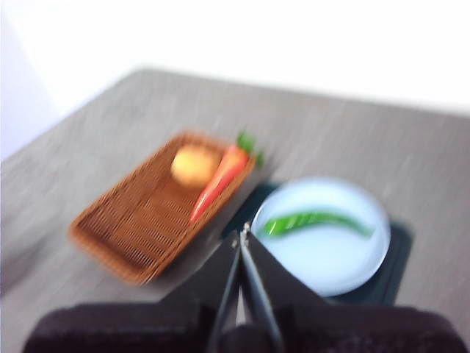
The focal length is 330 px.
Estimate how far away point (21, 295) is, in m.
0.53
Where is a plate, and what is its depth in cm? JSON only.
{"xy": [328, 257], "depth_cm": 48.9}
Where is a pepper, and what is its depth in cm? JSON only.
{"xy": [280, 226], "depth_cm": 51.0}
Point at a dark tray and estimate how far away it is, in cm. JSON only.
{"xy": [379, 290], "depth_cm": 44.5}
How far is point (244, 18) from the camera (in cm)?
77.3
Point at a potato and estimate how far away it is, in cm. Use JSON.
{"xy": [194, 165], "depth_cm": 58.0}
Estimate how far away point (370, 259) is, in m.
0.47
